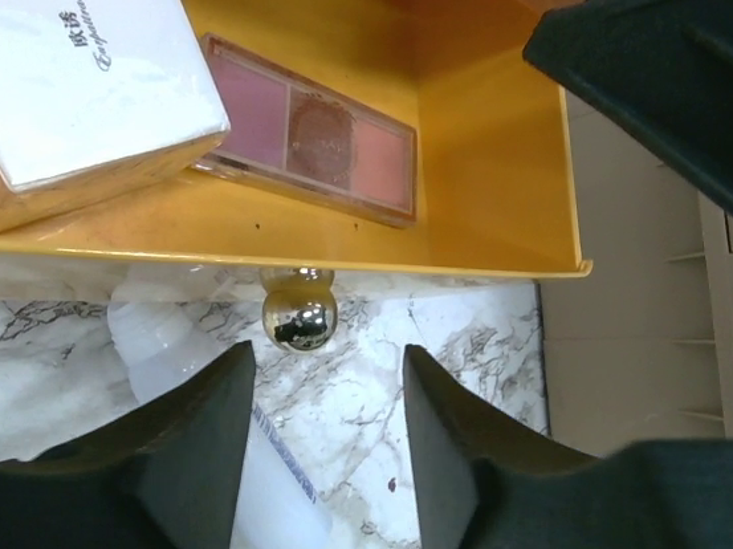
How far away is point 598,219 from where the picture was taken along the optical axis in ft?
1.502

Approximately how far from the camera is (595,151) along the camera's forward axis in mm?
460

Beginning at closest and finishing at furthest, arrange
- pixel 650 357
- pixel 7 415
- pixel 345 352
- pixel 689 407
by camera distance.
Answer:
pixel 7 415
pixel 345 352
pixel 689 407
pixel 650 357

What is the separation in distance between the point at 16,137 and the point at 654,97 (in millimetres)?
142

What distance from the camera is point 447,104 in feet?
0.808

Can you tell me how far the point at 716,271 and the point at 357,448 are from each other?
28.0 centimetres

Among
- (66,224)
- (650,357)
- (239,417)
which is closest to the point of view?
(239,417)

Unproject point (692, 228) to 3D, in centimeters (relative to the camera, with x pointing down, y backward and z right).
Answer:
(-3.4, -39.4, 24.4)

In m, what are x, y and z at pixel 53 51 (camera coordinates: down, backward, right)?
(-0.047, -0.108, -0.066)

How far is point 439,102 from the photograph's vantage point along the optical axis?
0.250m

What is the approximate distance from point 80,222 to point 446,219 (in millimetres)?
150

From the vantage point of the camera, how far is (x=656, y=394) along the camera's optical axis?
16.29 inches

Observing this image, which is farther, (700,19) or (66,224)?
(66,224)

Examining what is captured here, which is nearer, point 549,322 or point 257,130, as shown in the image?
point 257,130

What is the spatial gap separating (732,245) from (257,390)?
1.095 feet

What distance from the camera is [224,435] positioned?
108 mm

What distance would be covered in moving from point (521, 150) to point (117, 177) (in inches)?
6.08

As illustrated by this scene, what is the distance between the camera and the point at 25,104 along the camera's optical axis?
4.04 inches

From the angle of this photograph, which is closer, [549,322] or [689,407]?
[689,407]

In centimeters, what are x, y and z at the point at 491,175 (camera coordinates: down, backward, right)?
(-4.2, -22.4, 5.3)

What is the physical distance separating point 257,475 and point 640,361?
33.0cm

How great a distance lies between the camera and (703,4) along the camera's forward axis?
116mm

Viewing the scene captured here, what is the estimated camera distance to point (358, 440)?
340 millimetres
